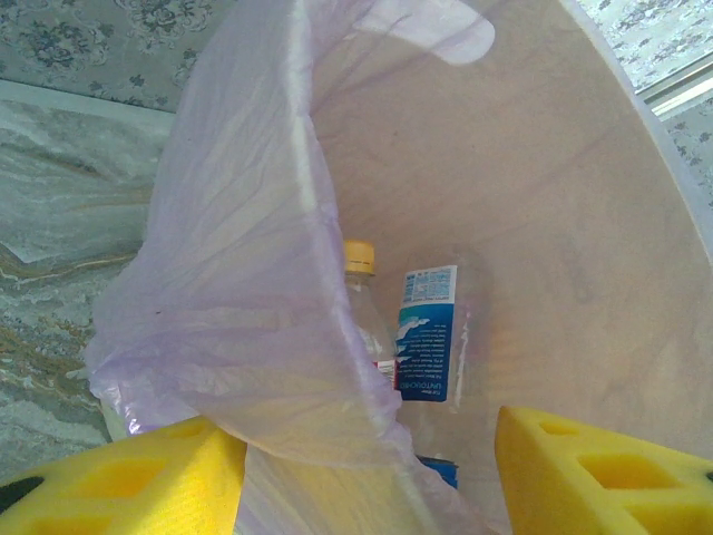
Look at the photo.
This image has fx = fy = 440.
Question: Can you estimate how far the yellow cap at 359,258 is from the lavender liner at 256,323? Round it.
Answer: 17cm.

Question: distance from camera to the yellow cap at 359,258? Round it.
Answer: 24cm.

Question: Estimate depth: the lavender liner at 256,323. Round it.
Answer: 8cm.

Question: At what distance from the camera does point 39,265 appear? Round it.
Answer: 30cm.

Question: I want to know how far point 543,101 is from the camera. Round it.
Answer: 25cm.

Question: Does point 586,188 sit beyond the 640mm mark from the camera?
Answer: No.

